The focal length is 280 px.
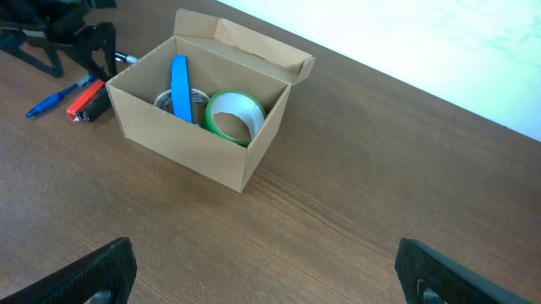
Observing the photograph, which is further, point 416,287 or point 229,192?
point 229,192

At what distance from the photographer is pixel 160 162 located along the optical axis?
0.388 meters

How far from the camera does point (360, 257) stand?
355 millimetres

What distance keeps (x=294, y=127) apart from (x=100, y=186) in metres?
0.301

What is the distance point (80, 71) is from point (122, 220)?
299mm

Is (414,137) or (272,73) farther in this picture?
(414,137)

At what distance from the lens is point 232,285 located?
1.015 feet

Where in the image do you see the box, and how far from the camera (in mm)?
(194, 148), 341 mm

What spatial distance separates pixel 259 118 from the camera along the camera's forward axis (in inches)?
16.04

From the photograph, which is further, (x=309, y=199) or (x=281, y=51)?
(x=281, y=51)

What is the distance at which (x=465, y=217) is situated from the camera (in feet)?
1.383

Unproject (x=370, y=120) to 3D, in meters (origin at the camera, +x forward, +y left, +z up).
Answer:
(0.519, -0.194, 0.058)

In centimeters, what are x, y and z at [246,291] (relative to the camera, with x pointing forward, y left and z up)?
(30.8, 2.5, -15.9)

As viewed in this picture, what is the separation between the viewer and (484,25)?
0.489m

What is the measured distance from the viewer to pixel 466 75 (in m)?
0.556

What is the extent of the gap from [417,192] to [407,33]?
1.088 ft

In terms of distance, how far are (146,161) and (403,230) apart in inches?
14.87

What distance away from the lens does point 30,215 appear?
0.317 metres
